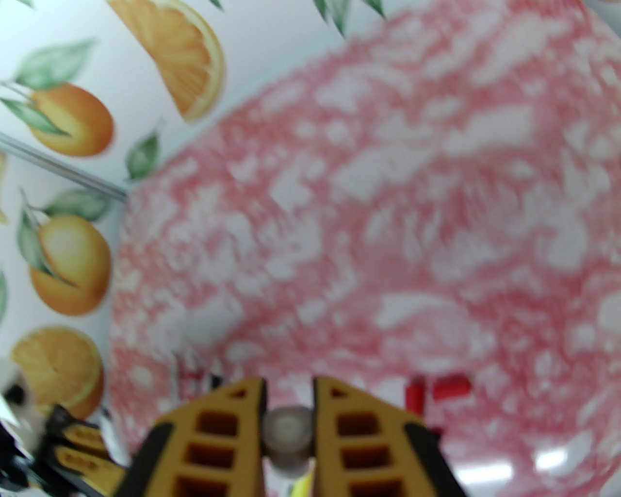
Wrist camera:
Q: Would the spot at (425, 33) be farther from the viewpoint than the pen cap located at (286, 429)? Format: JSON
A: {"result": true}
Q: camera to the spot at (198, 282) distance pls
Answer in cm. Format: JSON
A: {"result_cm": 48.0}
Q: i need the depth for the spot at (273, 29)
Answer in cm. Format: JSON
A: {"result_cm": 45.4}
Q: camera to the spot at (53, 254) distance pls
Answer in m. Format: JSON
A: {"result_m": 0.674}
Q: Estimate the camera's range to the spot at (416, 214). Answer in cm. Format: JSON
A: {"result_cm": 29.4}
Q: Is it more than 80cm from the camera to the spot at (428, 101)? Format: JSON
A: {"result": false}
